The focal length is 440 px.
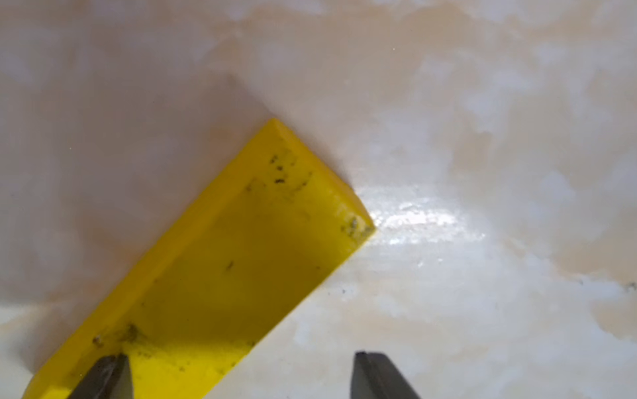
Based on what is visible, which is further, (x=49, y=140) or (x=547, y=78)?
(x=547, y=78)

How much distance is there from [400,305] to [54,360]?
0.287ft

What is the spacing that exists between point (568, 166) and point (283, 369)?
8.6 centimetres

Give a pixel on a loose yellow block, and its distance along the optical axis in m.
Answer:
[200,282], 0.092 m

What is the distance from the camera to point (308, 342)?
0.126m

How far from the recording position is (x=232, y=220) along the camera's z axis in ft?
0.285

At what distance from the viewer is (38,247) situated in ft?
0.310

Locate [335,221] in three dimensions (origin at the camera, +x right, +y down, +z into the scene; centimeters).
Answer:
(0.3, 0.4, 9.3)

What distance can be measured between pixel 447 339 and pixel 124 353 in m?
0.086

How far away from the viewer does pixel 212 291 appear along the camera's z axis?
9.3cm

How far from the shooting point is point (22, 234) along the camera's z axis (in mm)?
92

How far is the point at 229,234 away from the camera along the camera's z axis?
88 mm

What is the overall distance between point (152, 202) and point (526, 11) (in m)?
0.089

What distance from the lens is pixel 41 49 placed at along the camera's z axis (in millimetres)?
76

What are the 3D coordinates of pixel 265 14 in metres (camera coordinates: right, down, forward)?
(-0.011, -0.035, 0.085)

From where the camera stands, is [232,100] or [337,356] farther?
[337,356]

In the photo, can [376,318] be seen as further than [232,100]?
Yes

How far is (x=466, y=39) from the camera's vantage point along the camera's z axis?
0.322 ft
